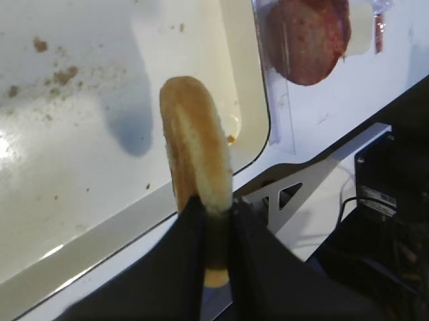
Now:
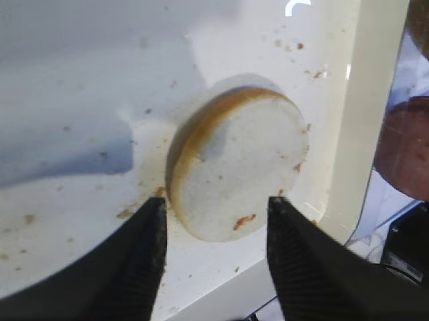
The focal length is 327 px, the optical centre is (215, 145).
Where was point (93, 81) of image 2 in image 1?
out of view
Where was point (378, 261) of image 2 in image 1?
[353, 196]
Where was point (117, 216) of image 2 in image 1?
out of view
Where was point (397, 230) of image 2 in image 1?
[362, 161]
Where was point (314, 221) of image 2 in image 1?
[230, 137]
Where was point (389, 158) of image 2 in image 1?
[281, 53]
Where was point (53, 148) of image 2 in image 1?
out of view
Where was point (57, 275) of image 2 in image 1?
on the gripper
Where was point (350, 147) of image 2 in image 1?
[237, 48]
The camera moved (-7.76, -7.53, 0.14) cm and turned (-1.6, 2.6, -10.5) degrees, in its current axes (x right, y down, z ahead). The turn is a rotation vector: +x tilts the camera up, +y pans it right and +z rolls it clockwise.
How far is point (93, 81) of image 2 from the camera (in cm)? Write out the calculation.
In image 1: out of view, so can't triangulate
Estimated depth ~ 12.2 cm
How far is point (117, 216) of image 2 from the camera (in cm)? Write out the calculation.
In image 1: out of view, so can't triangulate
Estimated depth ~ 15.5 cm
